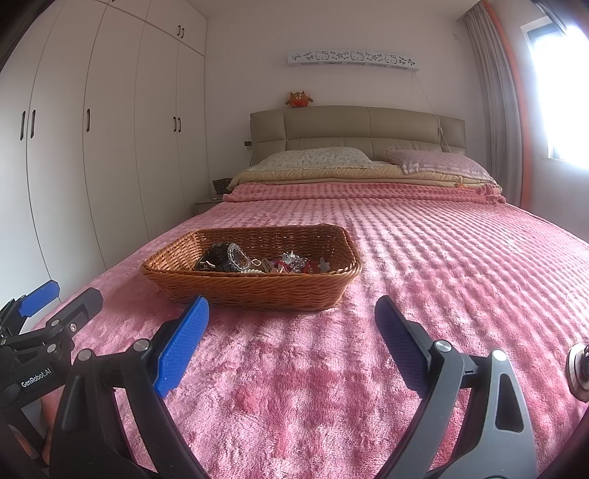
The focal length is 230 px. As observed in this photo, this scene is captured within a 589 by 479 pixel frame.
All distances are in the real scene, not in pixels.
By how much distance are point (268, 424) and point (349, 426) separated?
0.06 metres

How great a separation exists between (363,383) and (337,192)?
95.4 centimetres

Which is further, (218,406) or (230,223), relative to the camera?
(230,223)

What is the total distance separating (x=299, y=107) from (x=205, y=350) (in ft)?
6.08

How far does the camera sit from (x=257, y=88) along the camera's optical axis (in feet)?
5.49

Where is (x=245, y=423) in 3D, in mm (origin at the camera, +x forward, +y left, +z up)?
(129, 37, -141)

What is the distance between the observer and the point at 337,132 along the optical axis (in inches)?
62.46

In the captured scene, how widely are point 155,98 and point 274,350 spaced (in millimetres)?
1724

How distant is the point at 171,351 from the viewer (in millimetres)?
71

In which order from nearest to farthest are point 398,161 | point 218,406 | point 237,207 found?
point 218,406 → point 237,207 → point 398,161

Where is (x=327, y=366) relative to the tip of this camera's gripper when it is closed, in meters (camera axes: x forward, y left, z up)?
(0.055, -0.029, -0.080)

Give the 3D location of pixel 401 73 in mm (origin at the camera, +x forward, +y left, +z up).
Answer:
(1436, -945, 1459)

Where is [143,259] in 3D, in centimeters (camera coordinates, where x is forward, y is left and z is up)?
(44.1, 34.6, -4.5)

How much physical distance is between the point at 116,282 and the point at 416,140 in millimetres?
1977

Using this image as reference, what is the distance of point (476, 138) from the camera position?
4.836ft

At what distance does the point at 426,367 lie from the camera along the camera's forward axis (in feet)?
0.20

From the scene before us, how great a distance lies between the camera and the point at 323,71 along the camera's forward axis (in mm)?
1549

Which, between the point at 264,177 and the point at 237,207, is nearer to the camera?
the point at 237,207

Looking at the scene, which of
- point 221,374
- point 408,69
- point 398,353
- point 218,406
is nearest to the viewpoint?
point 398,353

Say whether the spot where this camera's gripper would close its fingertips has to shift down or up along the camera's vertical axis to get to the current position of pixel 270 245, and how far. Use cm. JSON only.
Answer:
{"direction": "up", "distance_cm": 2.7}

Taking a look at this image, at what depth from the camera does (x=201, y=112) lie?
1750 millimetres

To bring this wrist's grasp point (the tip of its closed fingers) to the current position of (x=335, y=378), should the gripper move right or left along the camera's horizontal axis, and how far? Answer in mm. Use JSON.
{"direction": "right", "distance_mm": 36}

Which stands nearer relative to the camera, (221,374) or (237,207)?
(221,374)

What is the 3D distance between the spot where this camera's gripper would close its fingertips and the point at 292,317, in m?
0.14

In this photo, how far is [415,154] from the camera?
115.1 cm

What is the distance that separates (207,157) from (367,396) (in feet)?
7.21

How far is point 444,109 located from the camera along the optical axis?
1.47m
